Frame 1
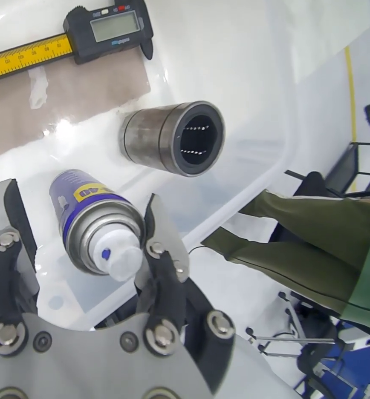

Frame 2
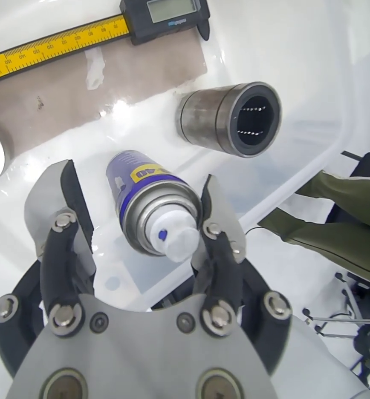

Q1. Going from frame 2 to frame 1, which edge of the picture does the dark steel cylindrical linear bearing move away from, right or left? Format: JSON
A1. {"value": "right"}

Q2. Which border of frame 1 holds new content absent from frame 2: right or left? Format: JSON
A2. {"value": "right"}

